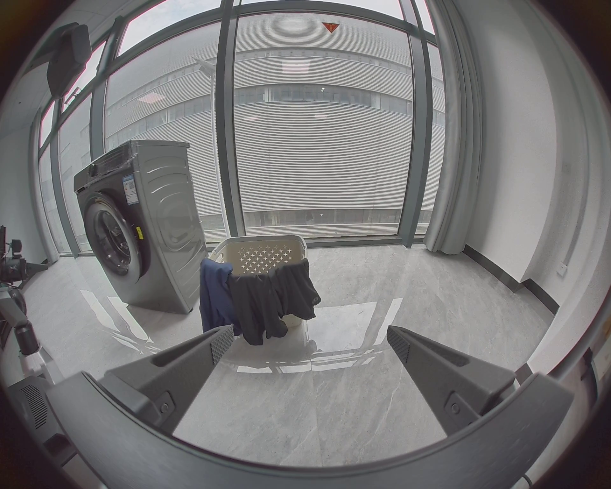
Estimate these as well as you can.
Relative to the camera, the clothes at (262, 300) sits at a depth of 53.7 cm.
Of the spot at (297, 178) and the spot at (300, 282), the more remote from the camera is the spot at (297, 178).
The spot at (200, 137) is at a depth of 97.3 cm.
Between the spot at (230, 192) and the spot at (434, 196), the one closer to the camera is the spot at (230, 192).
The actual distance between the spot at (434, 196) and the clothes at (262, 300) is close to 167.3 cm.
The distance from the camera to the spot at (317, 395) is 43.7 cm.
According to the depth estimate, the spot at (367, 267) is 112.5 cm from the camera.
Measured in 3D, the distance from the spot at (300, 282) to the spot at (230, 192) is 87.0 cm.
